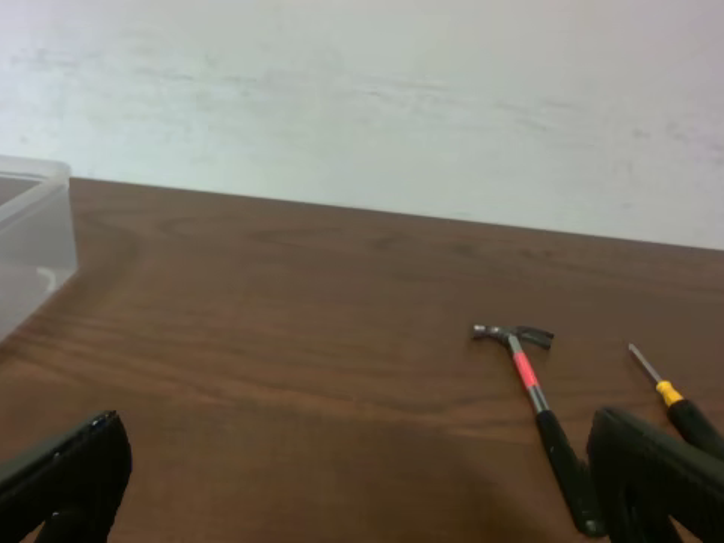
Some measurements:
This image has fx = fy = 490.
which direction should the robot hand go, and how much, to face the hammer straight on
right by 13 cm / down by 16 cm
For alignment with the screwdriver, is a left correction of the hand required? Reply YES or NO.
NO
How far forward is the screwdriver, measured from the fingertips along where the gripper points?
19 cm
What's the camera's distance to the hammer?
29 cm
